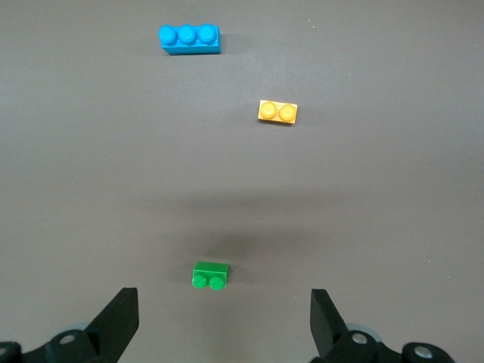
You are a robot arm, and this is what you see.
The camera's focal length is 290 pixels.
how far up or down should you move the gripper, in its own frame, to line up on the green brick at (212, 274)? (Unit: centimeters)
down 13.8 cm
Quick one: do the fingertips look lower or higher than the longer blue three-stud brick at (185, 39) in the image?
lower
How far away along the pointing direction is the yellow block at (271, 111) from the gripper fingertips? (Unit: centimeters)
32.4 cm
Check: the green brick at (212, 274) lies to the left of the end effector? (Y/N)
Y
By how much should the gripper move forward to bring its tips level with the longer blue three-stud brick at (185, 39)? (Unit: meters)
0.322 m
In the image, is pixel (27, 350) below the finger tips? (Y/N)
Y
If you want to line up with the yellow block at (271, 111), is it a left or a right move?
right
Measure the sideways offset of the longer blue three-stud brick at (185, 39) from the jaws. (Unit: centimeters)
left 8.3 cm
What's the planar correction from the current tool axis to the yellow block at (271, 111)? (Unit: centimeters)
right 5.3 cm; up 15.3 cm
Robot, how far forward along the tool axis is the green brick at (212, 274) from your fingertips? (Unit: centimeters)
37.2 cm
